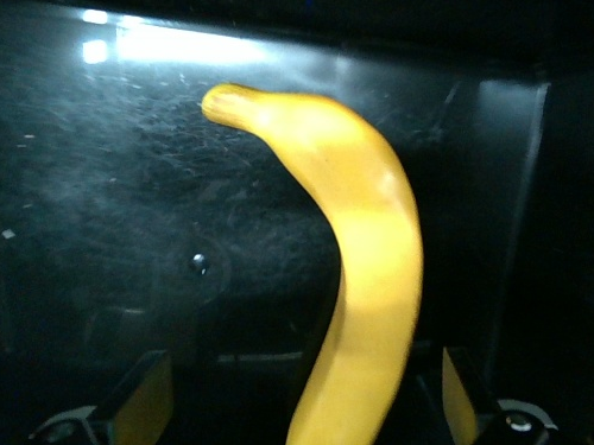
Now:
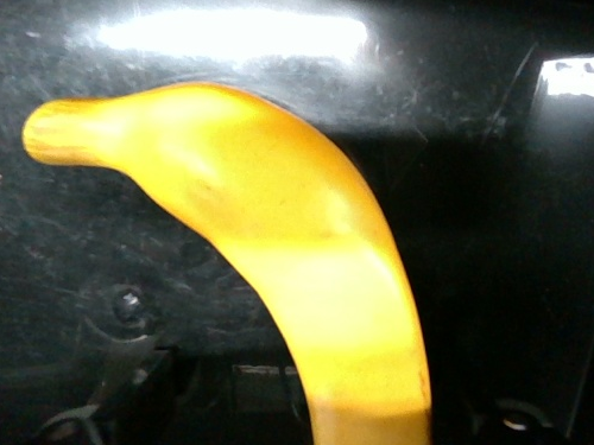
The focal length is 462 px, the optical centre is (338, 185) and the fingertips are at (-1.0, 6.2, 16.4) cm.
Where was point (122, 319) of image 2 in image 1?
[194, 272]
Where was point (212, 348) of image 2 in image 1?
[254, 290]
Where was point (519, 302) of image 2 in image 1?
[456, 248]
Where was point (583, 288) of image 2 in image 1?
[496, 237]
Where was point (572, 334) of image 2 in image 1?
[492, 267]
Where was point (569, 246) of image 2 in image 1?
[486, 210]
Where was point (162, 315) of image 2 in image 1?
[221, 268]
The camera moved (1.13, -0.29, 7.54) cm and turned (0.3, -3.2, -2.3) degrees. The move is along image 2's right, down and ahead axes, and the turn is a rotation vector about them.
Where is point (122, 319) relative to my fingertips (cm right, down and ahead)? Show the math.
Match in image 1: (194, 272)
Lens distortion: small
With the camera's turn undone = (194, 272) rotated by (-0.3, 3.2, 2.3) degrees = (218, 268)
Shift in x = 218 − 122 = 96 px
Pixels from centre = 218 − 338 = -120 px
Depth = (focal length × move right − pixels from centre × move ahead) / shift = (462 × 1.13 − (-120) × 7.54) / 96 = (522.06 − (-904.8)) / 96 = 1426.86 / 96 = 14.9 cm
Right of the camera = (x − centre x) × depth / focal length = (122 − 338) × 14.9 / 462 = -7.0 cm
Down from the camera = (y − centre y) × depth / focal length = (319 − 185) × 14.9 / 462 = 4.3 cm
Offset = (right, down, depth) − fingertips = (-7.0, 4.3, 14.9) − (-1.0, 6.2, 16.4) = (-6.0, -1.9, -1.5) cm
Would the fingertips close on that exact spot? no
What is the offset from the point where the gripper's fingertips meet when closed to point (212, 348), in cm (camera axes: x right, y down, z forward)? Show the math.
Match in image 1: (254, 290)
Lens distortion: small
With the camera's turn undone = (254, 290) rotated by (-0.3, 3.2, 2.3) degrees = (276, 289)
Shift in x = 276 − 212 = 64 px
Pixels from centre = 276 − 338 = -62 px
Depth = (focal length × move right − pixels from centre × move ahead) / shift = (462 × 1.13 − (-62) × 7.54) / 64 = (522.06 − (-467.48)) / 64 = 989.54 / 64 = 15.5 cm
Right of the camera = (x − centre x) × depth / focal length = (212 − 338) × 15.5 / 462 = -4.2 cm
Down from the camera = (y − centre y) × depth / focal length = (348 − 185) × 15.5 / 462 = 5.5 cm
Offset = (right, down, depth) − fingertips = (-4.2, 5.5, 15.5) − (-1.0, 6.2, 16.4) = (-3.2, -0.7, -0.9) cm
Would the fingertips close on that exact spot? maybe
